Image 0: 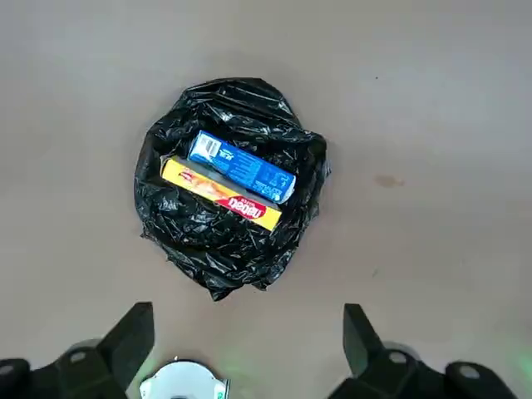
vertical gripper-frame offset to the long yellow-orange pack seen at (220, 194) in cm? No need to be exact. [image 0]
2 up
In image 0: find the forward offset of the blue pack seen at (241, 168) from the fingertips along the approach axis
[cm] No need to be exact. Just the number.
39
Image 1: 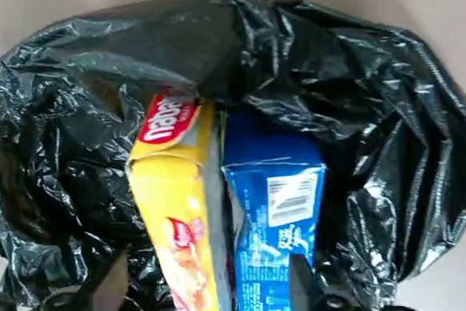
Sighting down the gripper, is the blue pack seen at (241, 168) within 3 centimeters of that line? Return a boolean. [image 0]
false
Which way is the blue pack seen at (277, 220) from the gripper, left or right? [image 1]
right
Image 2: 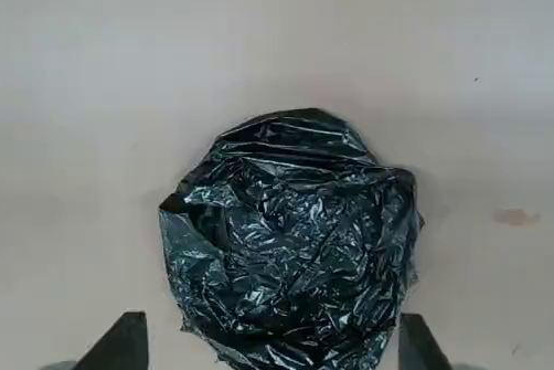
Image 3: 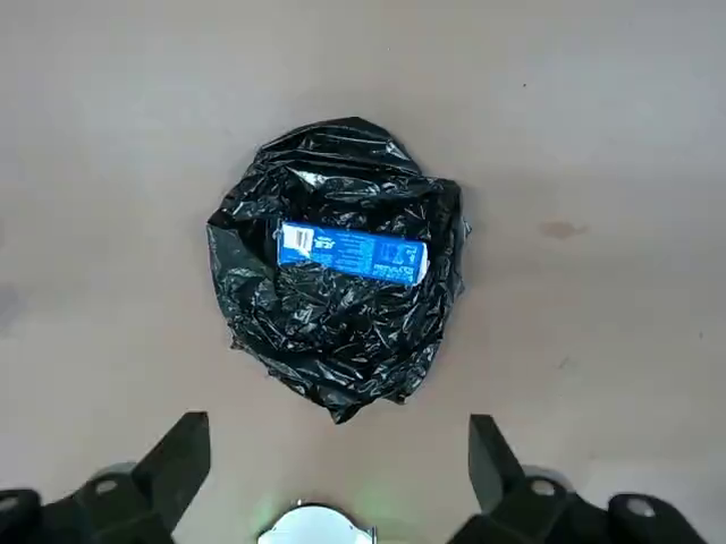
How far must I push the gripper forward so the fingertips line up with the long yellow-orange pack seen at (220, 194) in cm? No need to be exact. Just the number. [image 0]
36
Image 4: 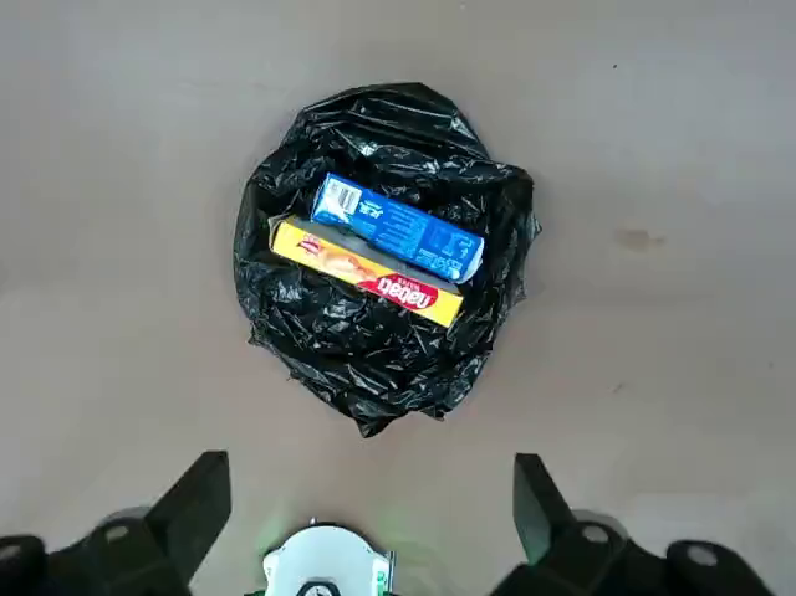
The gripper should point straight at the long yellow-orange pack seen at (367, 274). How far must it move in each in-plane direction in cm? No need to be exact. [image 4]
3 left, 4 up
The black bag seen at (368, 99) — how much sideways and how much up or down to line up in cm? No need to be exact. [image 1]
8 right, 8 up
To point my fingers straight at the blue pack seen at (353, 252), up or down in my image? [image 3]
up
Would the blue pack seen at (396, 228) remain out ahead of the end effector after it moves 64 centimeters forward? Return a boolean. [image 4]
false
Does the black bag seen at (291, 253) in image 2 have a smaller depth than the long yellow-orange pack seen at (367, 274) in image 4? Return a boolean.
false
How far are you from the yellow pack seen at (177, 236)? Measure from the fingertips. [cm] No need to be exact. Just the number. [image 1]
2
